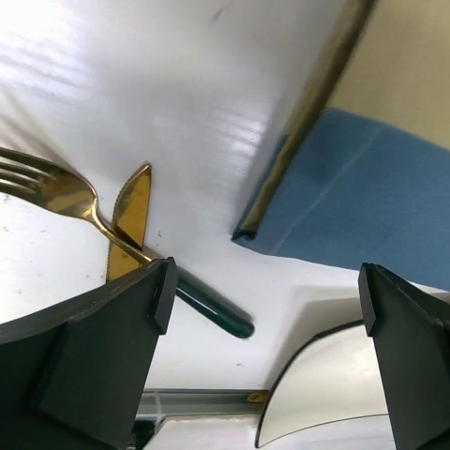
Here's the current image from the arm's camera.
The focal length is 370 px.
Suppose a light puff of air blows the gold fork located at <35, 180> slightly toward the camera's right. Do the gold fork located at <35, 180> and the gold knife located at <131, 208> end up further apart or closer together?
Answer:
Closer together
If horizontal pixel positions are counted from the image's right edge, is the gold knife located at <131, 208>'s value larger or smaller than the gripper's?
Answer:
Larger
